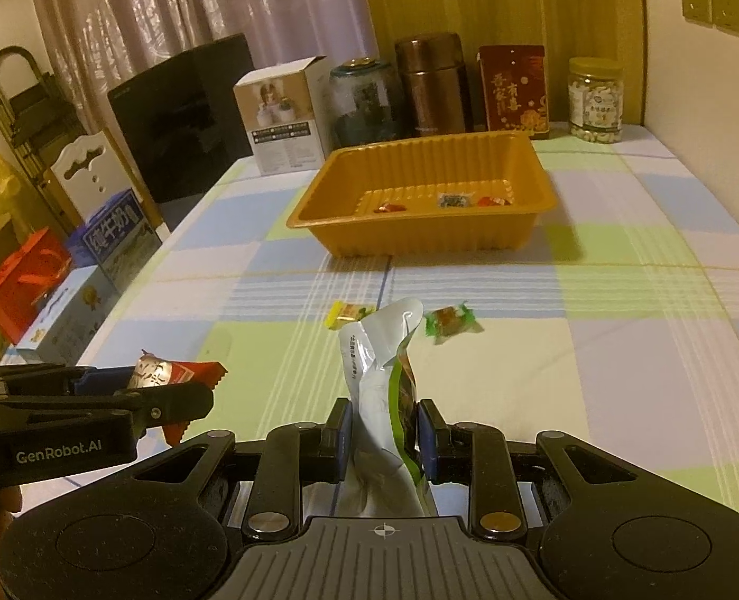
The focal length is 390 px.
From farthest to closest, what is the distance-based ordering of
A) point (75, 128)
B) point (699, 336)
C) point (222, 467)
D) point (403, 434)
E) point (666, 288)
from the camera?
point (75, 128) > point (666, 288) > point (699, 336) > point (403, 434) > point (222, 467)

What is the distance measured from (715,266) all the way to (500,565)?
0.439 meters

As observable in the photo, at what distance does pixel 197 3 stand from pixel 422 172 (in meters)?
1.453

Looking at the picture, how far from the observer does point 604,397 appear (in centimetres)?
24.4

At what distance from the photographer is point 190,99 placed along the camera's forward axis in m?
0.769

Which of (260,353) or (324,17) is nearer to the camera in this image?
(260,353)

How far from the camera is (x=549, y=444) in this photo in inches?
3.10

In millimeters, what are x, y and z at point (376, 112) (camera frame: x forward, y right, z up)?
(592, 9, 304)

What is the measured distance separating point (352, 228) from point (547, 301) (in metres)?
0.201

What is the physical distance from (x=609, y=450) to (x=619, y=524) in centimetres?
21.4

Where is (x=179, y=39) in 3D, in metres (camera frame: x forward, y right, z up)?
(1.275, -0.823, 1.117)

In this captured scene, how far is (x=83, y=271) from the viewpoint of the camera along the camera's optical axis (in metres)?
0.776

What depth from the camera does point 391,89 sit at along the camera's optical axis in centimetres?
58.1

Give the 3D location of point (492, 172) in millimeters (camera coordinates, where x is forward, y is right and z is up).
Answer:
(494, 164, 172)

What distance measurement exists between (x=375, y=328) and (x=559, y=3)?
0.692m

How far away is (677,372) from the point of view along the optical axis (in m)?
0.237

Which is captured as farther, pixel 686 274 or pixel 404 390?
pixel 686 274

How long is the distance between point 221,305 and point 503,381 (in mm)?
308

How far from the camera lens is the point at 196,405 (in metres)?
0.167

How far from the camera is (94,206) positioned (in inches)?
46.59

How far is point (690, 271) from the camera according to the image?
0.305m

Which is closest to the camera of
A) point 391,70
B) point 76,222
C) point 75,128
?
point 391,70

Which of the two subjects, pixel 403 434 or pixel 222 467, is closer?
pixel 222 467
